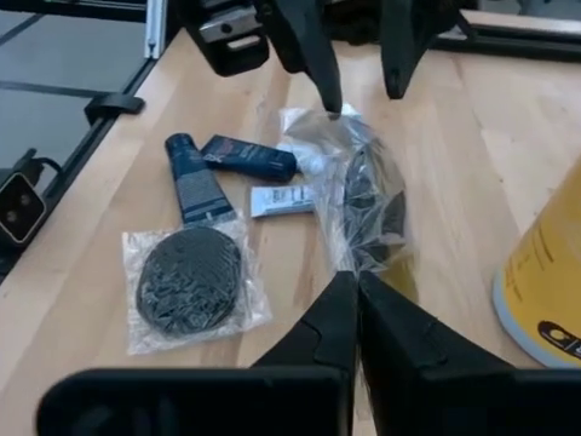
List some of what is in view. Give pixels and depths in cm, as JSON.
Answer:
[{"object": "white tube", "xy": [277, 199], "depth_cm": 35.5}]

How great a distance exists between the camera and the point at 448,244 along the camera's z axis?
340 mm

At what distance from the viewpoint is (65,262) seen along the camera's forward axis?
318 mm

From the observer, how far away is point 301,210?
0.355 meters

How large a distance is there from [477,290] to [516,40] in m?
0.495

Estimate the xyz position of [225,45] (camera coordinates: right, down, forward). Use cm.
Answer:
(-3.7, -9.9, 22.8)

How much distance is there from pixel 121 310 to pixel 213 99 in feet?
0.935

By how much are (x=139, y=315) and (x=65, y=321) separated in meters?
0.052

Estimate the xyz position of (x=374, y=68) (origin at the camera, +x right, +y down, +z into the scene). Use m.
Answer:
(0.120, -0.213, 0.552)

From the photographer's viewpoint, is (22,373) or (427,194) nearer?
(22,373)

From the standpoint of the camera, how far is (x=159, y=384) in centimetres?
3.5

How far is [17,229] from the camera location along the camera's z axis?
0.313 meters

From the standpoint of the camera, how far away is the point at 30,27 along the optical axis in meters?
2.471

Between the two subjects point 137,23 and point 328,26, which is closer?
point 328,26

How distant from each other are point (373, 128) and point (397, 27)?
29.3cm

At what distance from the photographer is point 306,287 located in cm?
30.7

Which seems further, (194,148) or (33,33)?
(33,33)

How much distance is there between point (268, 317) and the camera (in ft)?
0.948
